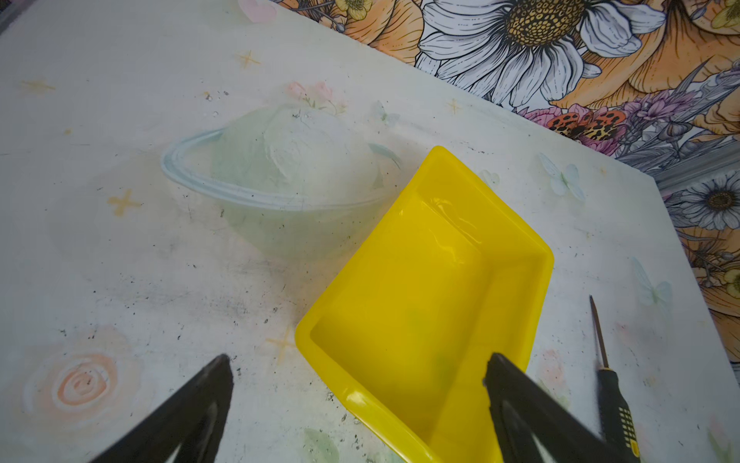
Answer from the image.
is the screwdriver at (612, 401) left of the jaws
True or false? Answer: False.
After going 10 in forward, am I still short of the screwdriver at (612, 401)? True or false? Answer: False.
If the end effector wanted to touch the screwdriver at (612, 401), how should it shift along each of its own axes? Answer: 12.0 in to the right, 9.3 in down, 5.1 in forward.
